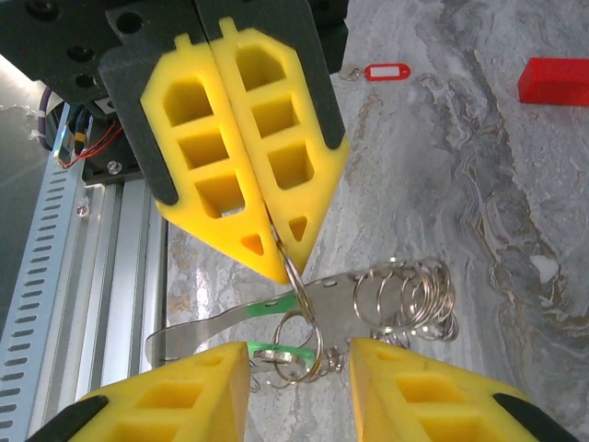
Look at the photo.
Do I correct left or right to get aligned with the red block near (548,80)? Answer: right
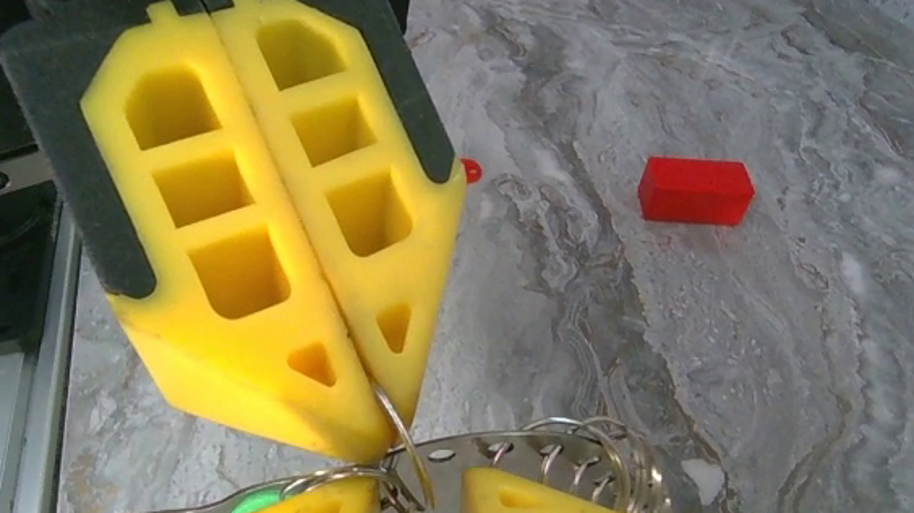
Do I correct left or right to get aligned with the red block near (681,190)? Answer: right
